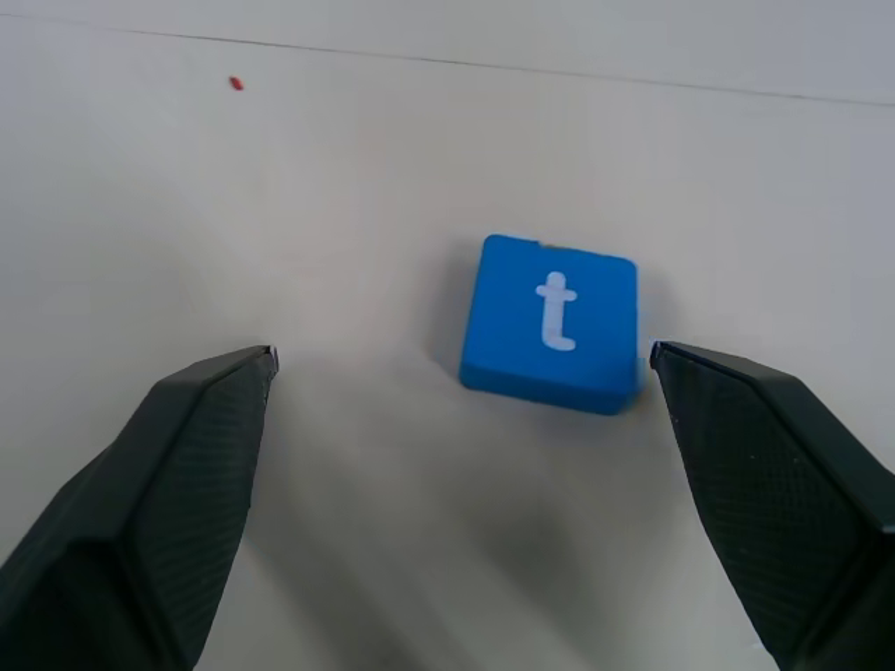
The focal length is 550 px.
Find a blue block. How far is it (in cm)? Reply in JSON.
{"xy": [551, 332], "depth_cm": 10.1}
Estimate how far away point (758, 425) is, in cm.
7.0
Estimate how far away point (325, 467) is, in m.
0.096
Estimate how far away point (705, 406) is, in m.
0.083
